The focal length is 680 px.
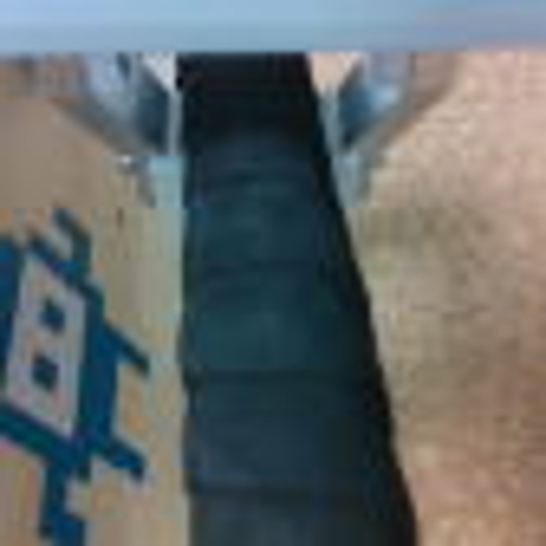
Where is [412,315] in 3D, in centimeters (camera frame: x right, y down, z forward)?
(5.5, 1.7, 28.3)

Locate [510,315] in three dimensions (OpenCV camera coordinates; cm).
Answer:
(9.0, 1.6, 26.7)

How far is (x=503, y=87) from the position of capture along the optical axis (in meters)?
0.331

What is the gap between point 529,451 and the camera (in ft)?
0.778

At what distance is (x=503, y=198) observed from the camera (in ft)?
0.978

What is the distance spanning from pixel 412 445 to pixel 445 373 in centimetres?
3.1

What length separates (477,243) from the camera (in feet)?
0.952

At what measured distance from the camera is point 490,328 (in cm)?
26.7

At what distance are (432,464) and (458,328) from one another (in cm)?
5.6

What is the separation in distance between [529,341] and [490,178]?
0.083m

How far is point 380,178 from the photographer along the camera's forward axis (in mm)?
330

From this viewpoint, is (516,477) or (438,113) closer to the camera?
(516,477)

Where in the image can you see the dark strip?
(263, 328)

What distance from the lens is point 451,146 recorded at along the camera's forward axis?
0.324 meters

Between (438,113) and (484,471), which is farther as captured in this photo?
(438,113)

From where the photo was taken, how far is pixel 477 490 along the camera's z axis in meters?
0.236

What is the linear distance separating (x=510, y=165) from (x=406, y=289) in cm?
7.5
